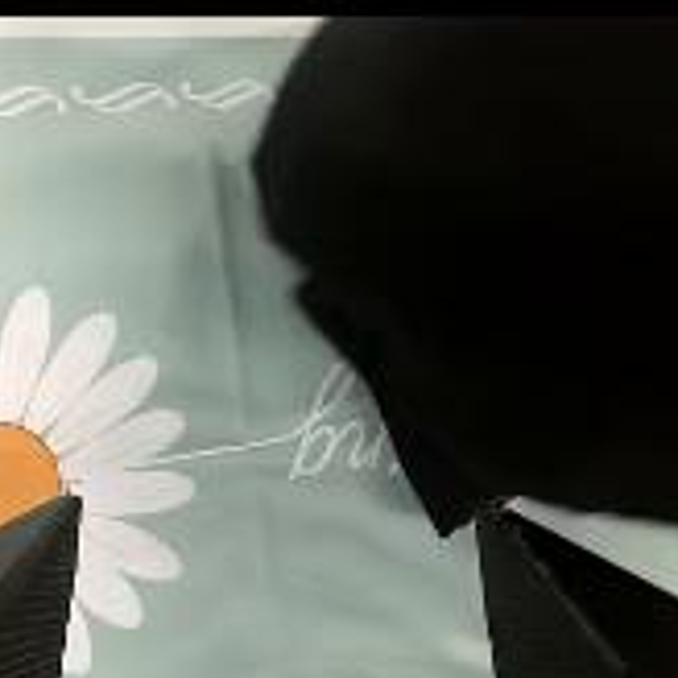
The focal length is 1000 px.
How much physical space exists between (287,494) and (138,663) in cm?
7.2

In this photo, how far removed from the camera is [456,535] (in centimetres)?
35.9

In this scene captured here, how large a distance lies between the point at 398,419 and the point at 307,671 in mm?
91

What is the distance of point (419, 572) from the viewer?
352mm

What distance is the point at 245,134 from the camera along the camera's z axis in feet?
1.093

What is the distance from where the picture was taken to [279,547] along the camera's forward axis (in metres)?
0.329

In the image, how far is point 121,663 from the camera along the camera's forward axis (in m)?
0.302

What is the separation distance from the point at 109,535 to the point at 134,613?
0.086 ft

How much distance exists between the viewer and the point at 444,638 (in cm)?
35.4

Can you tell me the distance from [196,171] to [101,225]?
3.7 centimetres

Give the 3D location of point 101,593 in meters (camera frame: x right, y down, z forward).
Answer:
(-0.073, 0.078, 0.300)

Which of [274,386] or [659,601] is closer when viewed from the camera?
[659,601]

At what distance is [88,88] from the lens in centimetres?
31.1

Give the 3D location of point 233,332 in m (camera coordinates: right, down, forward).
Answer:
(-0.035, -0.002, 0.326)

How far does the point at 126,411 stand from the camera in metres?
0.308

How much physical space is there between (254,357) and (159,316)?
0.035 metres

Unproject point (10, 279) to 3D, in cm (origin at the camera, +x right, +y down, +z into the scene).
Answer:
(-9.9, -1.8, 29.6)

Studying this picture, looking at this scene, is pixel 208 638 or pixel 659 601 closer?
pixel 659 601

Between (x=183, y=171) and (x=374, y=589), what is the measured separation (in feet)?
0.512

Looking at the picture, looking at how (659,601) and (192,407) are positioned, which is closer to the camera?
(659,601)

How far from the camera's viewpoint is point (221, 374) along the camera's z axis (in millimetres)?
323
